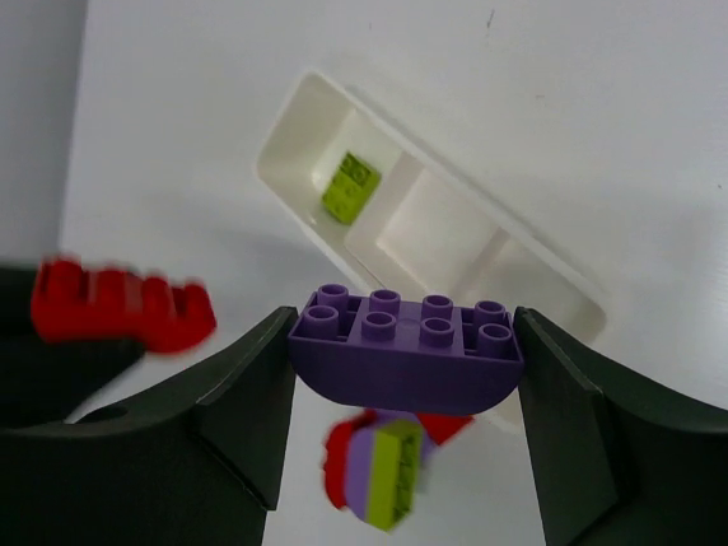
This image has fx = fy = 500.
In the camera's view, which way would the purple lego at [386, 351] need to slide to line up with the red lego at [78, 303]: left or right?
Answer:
left
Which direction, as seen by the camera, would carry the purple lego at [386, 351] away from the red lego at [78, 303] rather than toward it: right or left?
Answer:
right
